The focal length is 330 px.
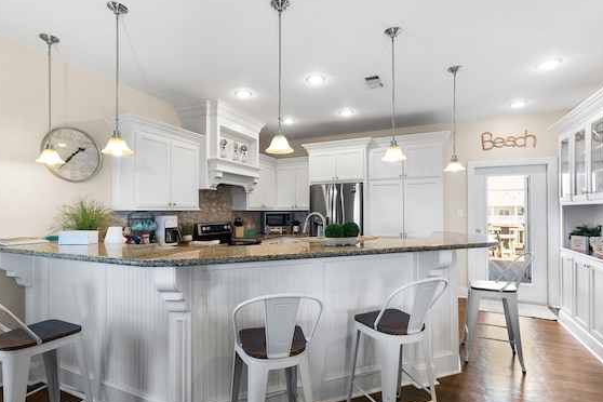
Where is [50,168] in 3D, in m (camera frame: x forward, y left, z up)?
(2.78, 2.13, 0.28)

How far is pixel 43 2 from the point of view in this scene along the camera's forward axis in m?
2.12

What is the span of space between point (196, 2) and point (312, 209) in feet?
11.0

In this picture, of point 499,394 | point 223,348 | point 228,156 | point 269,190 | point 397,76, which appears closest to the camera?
point 223,348

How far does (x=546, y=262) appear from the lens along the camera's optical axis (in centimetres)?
453

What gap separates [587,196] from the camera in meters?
3.31

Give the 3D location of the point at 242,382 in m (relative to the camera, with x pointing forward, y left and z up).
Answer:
(1.99, 0.36, -1.10)

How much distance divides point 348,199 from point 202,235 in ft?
6.87

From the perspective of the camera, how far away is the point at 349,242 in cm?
223

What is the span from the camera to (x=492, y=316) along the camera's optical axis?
13.4 ft

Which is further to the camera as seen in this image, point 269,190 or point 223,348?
point 269,190

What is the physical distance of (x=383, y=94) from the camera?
12.5 feet

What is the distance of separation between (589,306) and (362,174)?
2.83m

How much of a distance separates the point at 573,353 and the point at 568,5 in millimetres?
2864

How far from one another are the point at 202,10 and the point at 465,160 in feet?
13.4

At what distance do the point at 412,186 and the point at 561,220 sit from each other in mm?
1737

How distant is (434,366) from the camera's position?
8.05ft

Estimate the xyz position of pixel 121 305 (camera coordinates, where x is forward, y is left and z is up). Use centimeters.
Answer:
(207, 114, -66)

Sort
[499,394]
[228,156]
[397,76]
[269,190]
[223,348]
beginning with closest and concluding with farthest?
[223,348] → [499,394] → [397,76] → [228,156] → [269,190]

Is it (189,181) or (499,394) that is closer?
(499,394)

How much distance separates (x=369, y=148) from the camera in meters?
4.92

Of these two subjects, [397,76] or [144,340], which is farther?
[397,76]

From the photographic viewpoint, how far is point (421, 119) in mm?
4812
